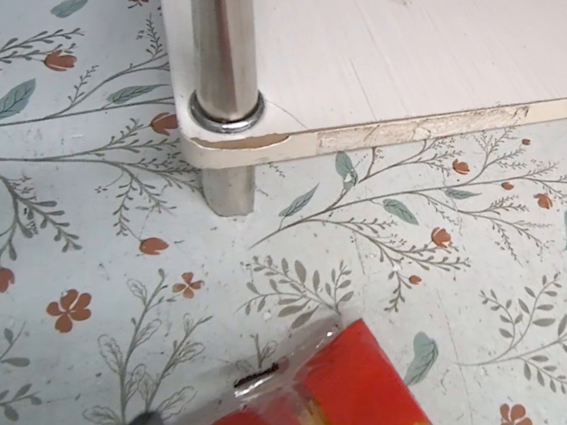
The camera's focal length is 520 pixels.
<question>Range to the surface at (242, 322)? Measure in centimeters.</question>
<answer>25.4 centimeters.</answer>
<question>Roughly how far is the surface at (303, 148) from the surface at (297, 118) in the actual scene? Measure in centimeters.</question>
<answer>1.3 centimeters.</answer>
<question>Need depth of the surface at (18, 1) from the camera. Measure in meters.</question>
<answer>0.363 meters.</answer>
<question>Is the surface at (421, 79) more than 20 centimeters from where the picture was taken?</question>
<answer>Yes.</answer>
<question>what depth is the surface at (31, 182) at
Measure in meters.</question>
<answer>0.291 meters.</answer>
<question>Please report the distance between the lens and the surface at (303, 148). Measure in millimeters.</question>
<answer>237 millimeters.</answer>
